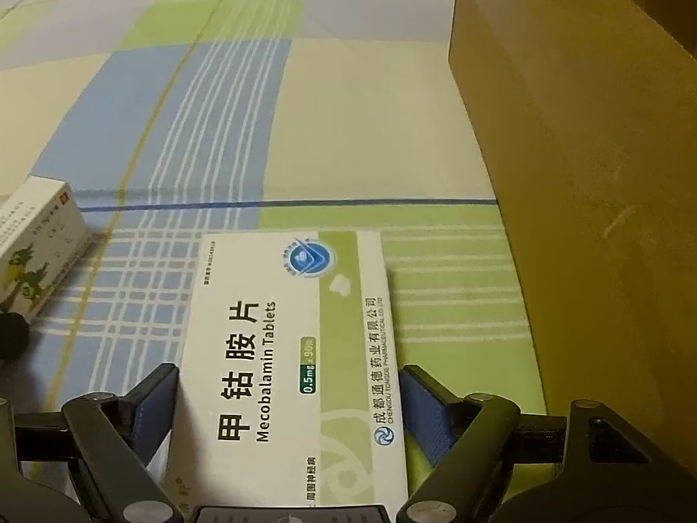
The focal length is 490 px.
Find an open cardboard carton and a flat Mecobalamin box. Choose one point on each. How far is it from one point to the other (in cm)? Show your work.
Open cardboard carton: pixel (614, 199), depth ≈ 10.9 cm
Flat Mecobalamin box: pixel (291, 361), depth ≈ 13.7 cm
Difference across the image ≈ 9.9 cm
Depth difference = 13.7 − 10.9 = 2.8 cm
Total distance = √(difference across the image² + depth difference²) = √(9.9² + 2.8²) = 10.3 cm
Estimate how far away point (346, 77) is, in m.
0.298
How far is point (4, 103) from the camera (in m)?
0.318
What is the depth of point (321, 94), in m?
0.287
